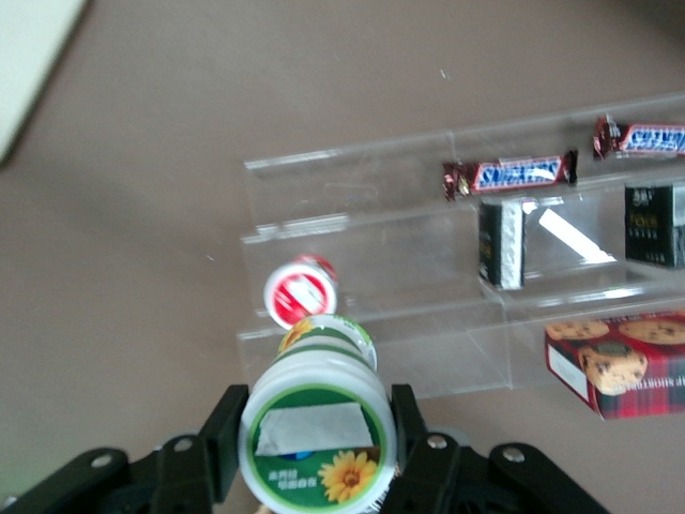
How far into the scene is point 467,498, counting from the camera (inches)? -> 4 inches.
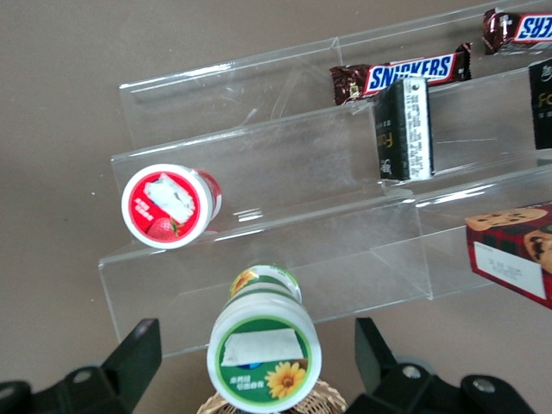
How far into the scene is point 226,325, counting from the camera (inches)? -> 6 inches.
